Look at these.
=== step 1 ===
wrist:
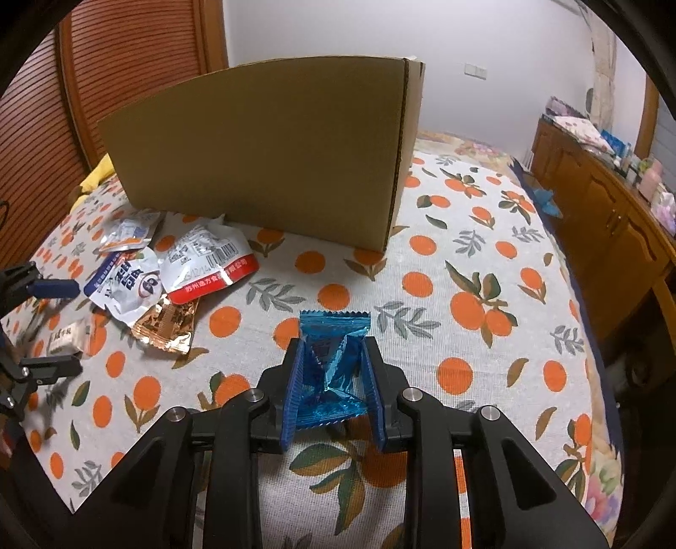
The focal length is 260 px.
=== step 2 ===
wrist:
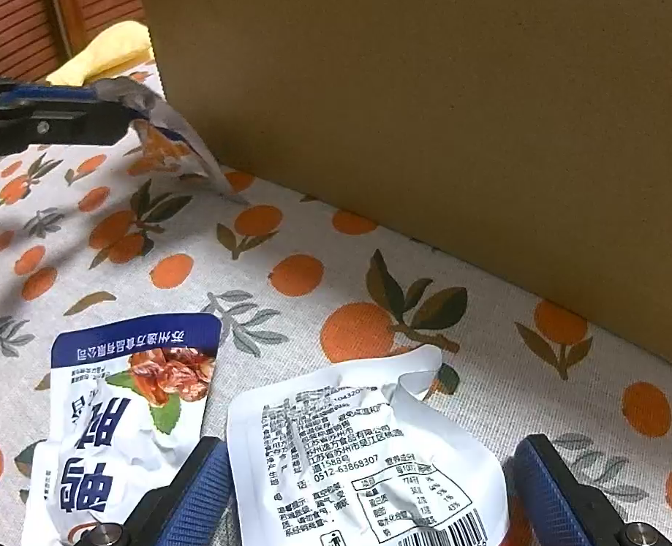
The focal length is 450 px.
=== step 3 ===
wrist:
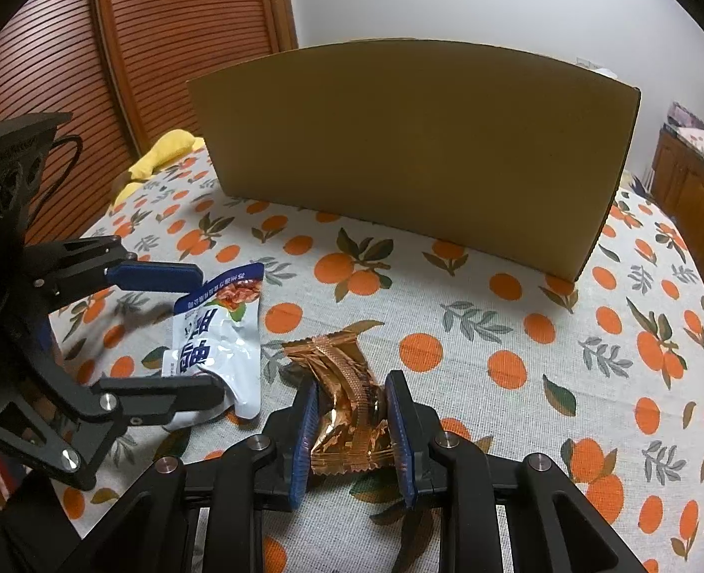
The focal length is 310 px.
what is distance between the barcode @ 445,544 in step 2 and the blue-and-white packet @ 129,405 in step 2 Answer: Approximately 89 mm
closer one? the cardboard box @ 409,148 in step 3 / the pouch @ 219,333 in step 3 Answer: The pouch
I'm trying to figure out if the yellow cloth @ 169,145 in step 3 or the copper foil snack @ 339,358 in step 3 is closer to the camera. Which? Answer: The copper foil snack
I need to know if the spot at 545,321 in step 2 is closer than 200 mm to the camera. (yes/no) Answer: Yes
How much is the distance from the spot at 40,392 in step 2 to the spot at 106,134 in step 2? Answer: Approximately 102 mm
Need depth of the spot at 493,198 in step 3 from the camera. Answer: Approximately 148 mm
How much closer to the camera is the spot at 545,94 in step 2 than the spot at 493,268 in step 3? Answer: 66 mm
